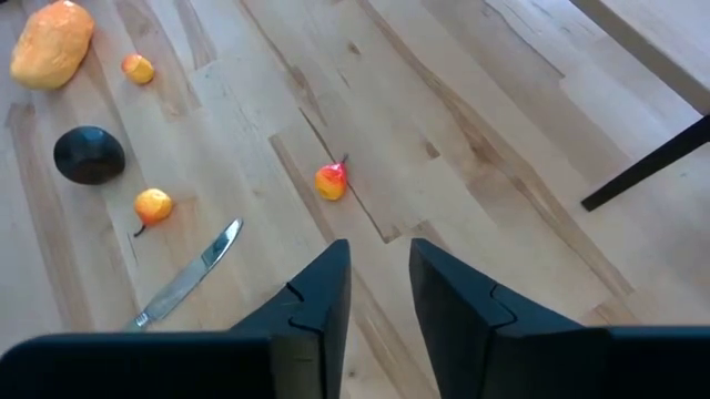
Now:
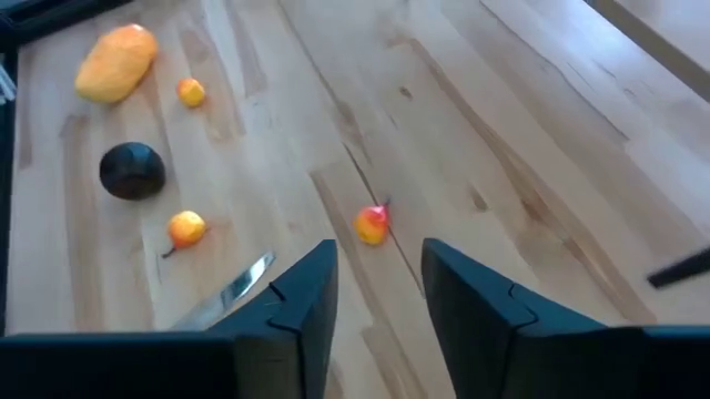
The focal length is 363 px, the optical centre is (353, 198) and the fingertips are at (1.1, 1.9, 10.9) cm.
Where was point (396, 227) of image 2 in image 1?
[354, 181]
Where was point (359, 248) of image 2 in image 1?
[322, 205]
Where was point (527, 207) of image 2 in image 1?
[476, 151]
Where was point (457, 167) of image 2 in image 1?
[408, 119]
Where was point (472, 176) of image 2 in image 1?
[422, 126]
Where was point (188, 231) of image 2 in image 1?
[154, 208]
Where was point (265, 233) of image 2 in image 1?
[232, 202]
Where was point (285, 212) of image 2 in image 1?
[249, 180]
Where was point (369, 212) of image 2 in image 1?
[328, 170]
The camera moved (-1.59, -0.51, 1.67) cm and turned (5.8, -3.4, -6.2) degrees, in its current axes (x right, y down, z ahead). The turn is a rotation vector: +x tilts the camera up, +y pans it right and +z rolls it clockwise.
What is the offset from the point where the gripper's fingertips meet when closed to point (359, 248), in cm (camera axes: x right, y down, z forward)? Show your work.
Same point in image 1: (322, 205)
Lens distortion: small
Corrected for the turn = (322, 205) rotated by (-5.8, 3.4, 6.2) degrees = (341, 240)
Disparity in x = 341 - 359 = -18 px
Pixels from centre = 341 - 353 = -12 px
Depth = (focal length × move right - pixels from centre × move ahead) / disparity = (363 × (-1.59) - (-12) × 1.67) / (-18) = (-577.17 - (-20.04)) / (-18) = -557.13 / (-18) = 31.0 cm
Right of the camera = (x - centre x) × depth / focal length = (359 - 353) × 31.0 / 363 = 0.5 cm
Down from the camera = (y - centre y) × depth / focal length = (248 - 198) × 31.0 / 363 = 4.3 cm
Offset = (right, down, depth) - fingertips = (0.5, 4.3, 31.0) - (1.1, 1.9, 10.9) = (-0.6, 2.4, 20.1) cm
Between the fingers? no
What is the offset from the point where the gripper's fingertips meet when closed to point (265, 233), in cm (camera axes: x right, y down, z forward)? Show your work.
Same point in image 1: (232, 202)
Lens distortion: small
Corrected for the turn = (232, 202) rotated by (-5.8, 3.4, 6.2) degrees = (253, 227)
Disparity in x = 253 - 265 = -12 px
Pixels from centre = 253 - 353 = -100 px
Depth = (focal length × move right - pixels from centre × move ahead) / disparity = (363 × (-1.59) - (-100) × 1.67) / (-12) = (-577.17 - (-167)) / (-12) = -410.17 / (-12) = 34.2 cm
Right of the camera = (x - centre x) × depth / focal length = (265 - 353) × 34.2 / 363 = -8.3 cm
Down from the camera = (y - centre y) × depth / focal length = (233 - 198) × 34.2 / 363 = 3.3 cm
Offset = (right, down, depth) - fingertips = (-8.3, 3.3, 34.2) - (1.1, 1.9, 10.9) = (-9.4, 1.4, 23.3) cm
Between the fingers? no
